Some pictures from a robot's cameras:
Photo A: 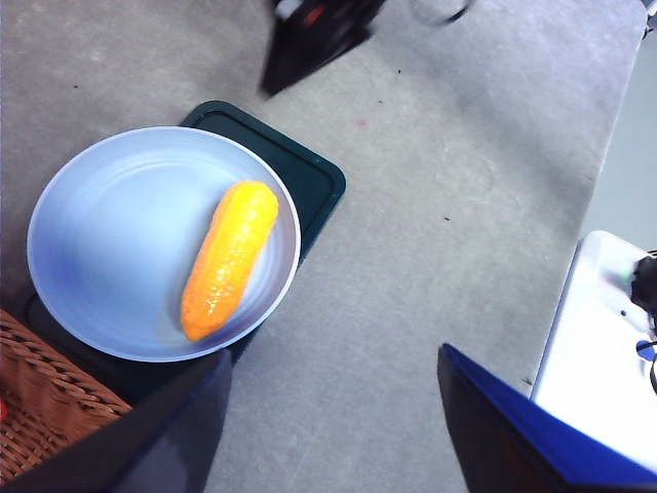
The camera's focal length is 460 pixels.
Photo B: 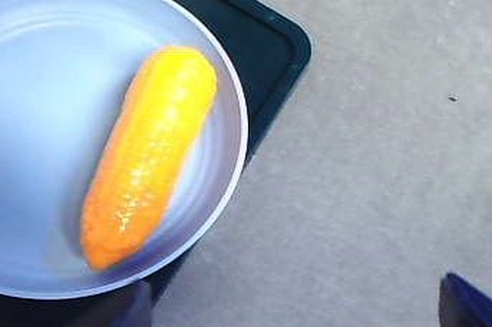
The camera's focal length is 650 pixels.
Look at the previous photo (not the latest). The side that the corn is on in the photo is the left.
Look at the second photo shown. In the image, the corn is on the left.
